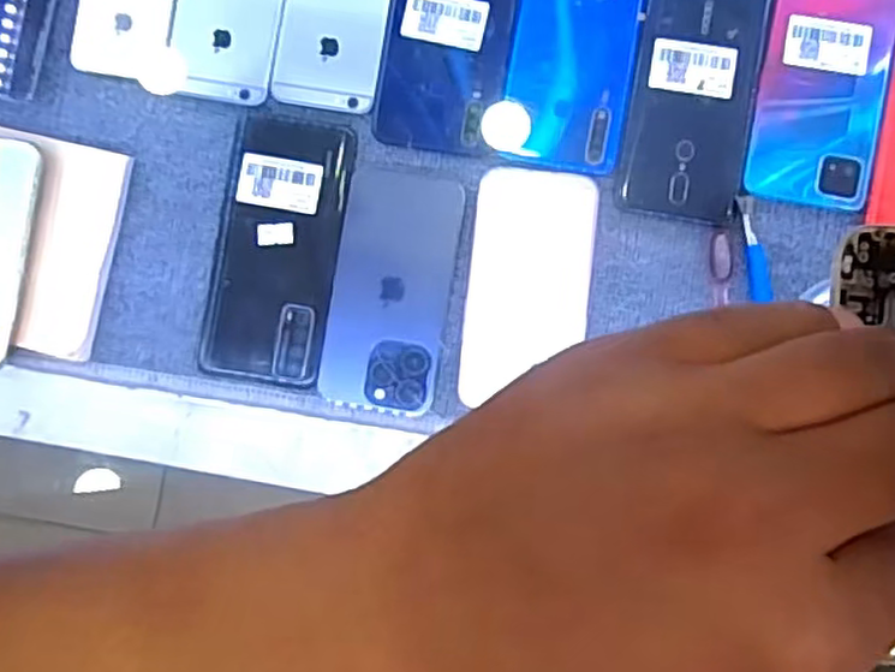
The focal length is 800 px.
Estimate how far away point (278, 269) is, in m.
0.490
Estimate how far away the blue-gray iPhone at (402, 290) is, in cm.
49.0
